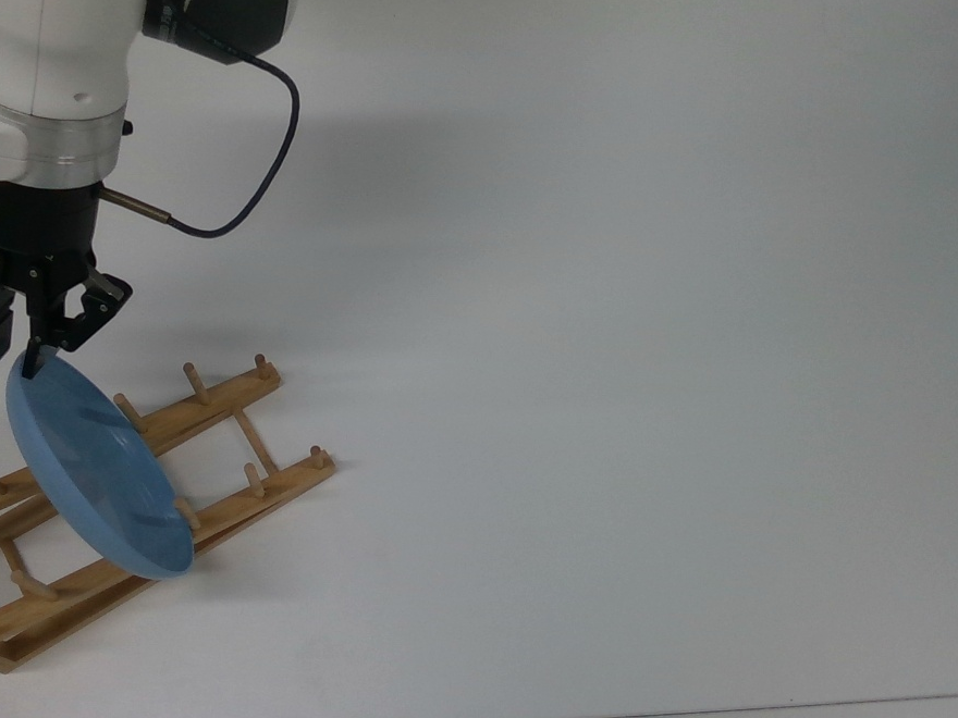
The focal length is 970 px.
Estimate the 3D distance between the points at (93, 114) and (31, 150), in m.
0.038
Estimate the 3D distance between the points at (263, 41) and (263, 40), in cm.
0.1
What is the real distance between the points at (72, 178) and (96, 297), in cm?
10.4
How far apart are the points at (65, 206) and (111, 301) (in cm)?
7.8
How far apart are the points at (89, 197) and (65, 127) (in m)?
0.073
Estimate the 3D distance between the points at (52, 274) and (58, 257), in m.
0.016
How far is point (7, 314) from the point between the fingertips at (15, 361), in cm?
3.8
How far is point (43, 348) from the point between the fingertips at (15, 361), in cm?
3.8
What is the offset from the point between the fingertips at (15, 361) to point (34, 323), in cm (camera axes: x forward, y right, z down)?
-4.2, 3.0, -2.7
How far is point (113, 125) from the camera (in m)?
0.550
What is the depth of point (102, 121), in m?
0.537
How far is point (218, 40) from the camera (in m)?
0.587
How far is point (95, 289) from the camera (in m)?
0.626
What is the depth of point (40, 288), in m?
0.615
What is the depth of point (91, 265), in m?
0.628
